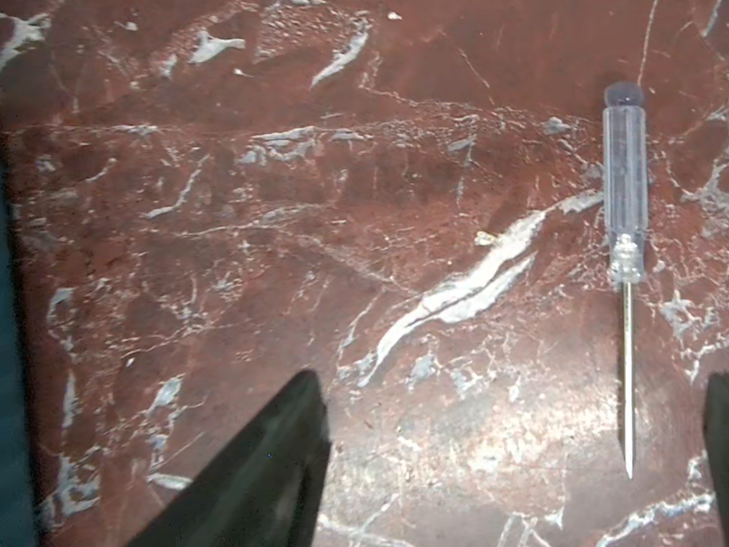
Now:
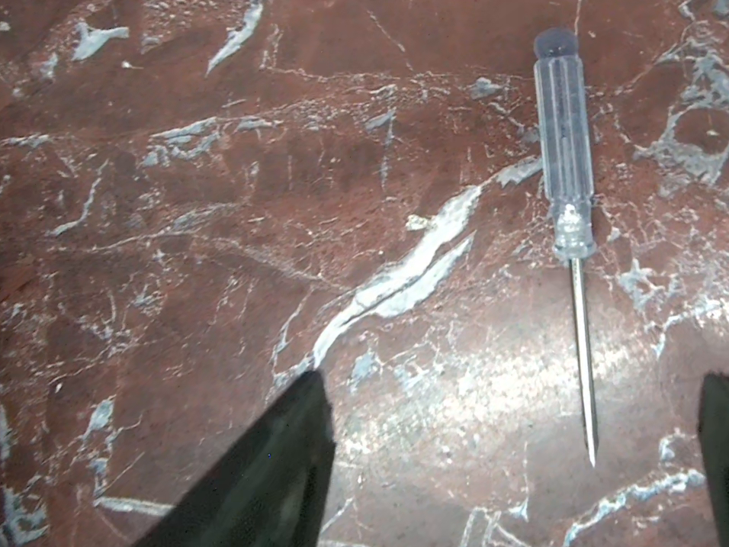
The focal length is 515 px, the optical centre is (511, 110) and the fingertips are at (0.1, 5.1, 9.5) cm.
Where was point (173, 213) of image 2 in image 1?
[263, 208]
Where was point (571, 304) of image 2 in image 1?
[619, 325]
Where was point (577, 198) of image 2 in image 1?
[634, 229]
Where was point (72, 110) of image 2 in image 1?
[182, 106]
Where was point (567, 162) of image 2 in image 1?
[627, 197]
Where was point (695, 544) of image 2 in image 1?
out of view
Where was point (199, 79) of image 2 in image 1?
[302, 91]
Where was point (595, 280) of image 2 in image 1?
[640, 306]
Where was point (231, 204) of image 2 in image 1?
[317, 205]
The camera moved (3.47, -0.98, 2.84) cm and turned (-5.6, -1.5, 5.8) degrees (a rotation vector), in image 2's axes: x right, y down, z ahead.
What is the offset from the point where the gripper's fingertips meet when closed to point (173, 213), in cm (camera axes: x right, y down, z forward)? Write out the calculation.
Same point in image 1: (263, 208)
Lens distortion: small
Corrected for the turn = (263, 208) rotated by (5.6, 1.5, -5.8) degrees = (291, 179)
Shift in x = 291 − 173 = 118 px
Pixels from centre = 291 − 511 = -220 px
Depth = (focal length × move right − pixels from centre × move ahead) ÷ shift = (515 × 3.47 − (-220) × 2.84) ÷ 118 = (1787.05 − (-624.8)) ÷ 118 = 2411.85 ÷ 118 = 20.4 cm
Right of the camera ≈ -13.4 cm
Down from the camera ≈ 3.9 cm
Offset = (right, down, depth) − fingertips = (-13.4, 3.9, 20.4) − (0.1, 5.1, 9.5) = (-13.5, -1.2, 10.9) cm
Between the fingers? no
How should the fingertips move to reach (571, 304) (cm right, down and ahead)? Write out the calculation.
Same point in image 1: (619, 325)
Lens distortion: small
Corrected for the turn = (619, 325) rotated by (5.6, 1.5, -5.8) degrees = (647, 257)
Shift in x = 647 − 571 = 76 px
Pixels from centre = 647 − 511 = 136 px
Depth = (focal length × move right − pixels from centre × move ahead) ÷ shift = (515 × 3.47 − 136 × 2.84) ÷ 76 = (1787.05 − 386.24) ÷ 76 = 1400.81 ÷ 76 = 18.4 cm
Right of the camera ≈ 2.2 cm
Down from the camera ≈ 6.5 cm
Offset = (right, down, depth) − fingertips = (2.2, 6.5, 18.4) − (0.1, 5.1, 9.5) = (2.1, 1.4, 8.9) cm
Between the fingers? no
